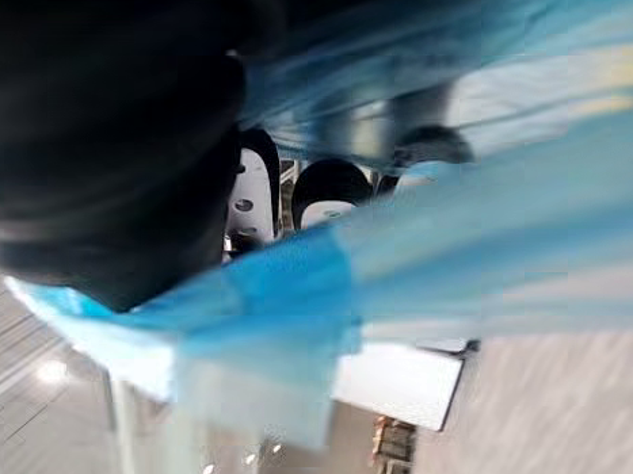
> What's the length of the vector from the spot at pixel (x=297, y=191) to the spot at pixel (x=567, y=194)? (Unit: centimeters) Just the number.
13.3
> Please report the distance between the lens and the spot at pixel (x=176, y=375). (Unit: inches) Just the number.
3.6
